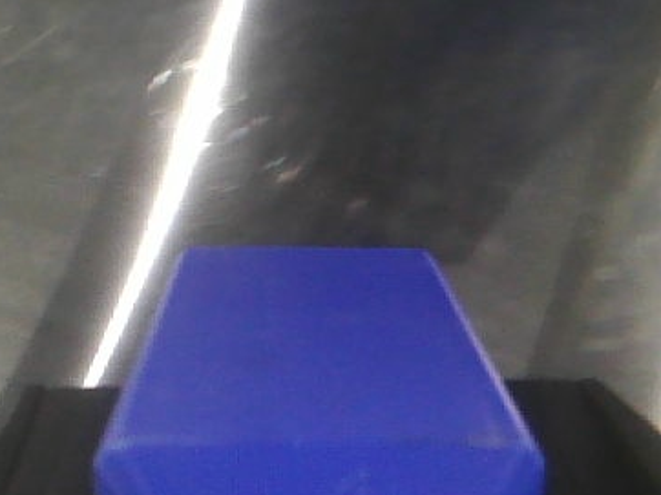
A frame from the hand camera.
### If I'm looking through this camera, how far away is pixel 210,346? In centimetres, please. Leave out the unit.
10.4

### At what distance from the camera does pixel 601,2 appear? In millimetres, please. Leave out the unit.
231

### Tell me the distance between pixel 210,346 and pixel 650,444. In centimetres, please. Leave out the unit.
4.9

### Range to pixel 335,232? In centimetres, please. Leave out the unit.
22.1

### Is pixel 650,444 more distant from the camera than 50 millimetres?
yes

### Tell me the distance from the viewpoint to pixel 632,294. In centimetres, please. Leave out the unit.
21.4

